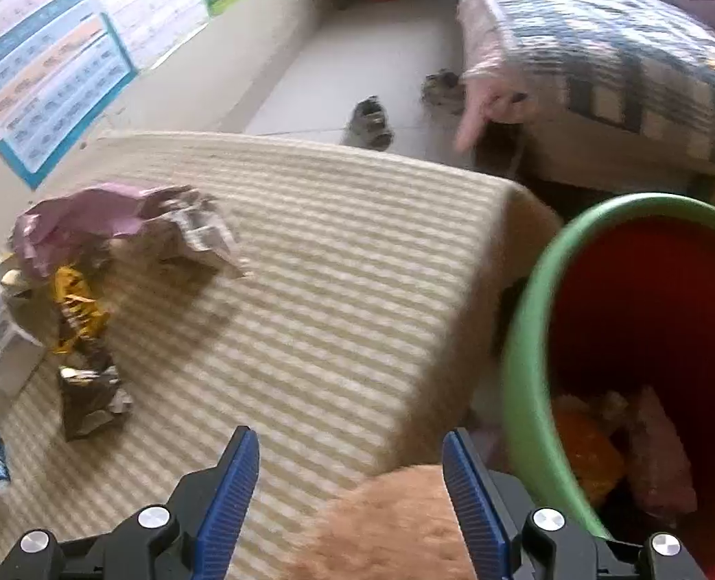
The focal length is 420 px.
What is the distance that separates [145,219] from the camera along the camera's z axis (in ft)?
0.904

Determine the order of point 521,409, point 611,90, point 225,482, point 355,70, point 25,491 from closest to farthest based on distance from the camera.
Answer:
point 225,482, point 521,409, point 25,491, point 611,90, point 355,70

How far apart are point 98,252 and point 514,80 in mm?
391

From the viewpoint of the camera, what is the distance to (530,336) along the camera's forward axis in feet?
0.593

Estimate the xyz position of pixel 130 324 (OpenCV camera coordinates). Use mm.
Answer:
(-162, 22, 271)

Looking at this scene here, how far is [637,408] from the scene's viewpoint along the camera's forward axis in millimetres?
323

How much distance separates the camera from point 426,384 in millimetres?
215

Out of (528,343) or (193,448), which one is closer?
(528,343)

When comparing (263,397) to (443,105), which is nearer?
(263,397)

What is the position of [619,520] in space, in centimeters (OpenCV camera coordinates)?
(23.3, 19.3, 27.5)

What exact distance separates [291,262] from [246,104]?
1207 millimetres

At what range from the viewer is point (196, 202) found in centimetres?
27.6

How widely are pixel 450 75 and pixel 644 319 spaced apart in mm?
1046

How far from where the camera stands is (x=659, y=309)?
260mm

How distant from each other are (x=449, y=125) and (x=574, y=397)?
3.035 feet

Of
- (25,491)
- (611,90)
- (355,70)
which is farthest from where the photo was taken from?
(355,70)

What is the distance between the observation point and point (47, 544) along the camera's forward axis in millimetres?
54

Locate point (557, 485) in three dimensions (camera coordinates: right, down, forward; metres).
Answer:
(0.078, 0.074, 0.137)

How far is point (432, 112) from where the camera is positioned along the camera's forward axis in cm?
113.4

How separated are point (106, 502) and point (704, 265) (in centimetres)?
41.9

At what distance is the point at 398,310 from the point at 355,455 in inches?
3.34

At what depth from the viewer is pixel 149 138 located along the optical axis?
44.0 centimetres
